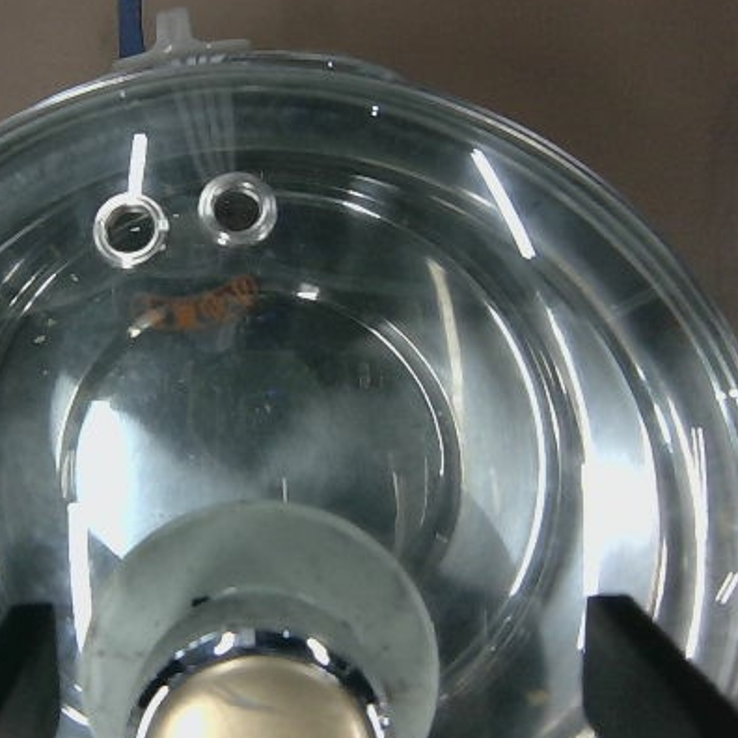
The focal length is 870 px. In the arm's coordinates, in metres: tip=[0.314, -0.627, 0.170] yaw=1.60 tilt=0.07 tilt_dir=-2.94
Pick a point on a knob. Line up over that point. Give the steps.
Knob: at (256, 716)
Spot straight below the gripper: (313, 615)
Offset right in the image ≈ -0.011 m
Offset up in the image ≈ -0.007 m
Image right, in the arm's axes = (cos(yaw), sin(yaw)) = (cos(1.60), sin(1.60)) = (-0.029, 1.000)
Image up, in the arm's axes = (-sin(yaw), cos(yaw)) = (-1.000, -0.029)
Move = offset right × image right + offset up × image up = -0.011 × (-0.029, 1.000) + (-0.007) × (-1.000, -0.029) = (0.007, -0.011) m
Target = tip + move = (0.314, -0.627) + (0.007, -0.011) = (0.321, -0.638) m
Distance to move = √(0.007² + (-0.011)²) = 0.013 m
Already lined up (within 0.02 m)? 0.013 < 0.02, so yes
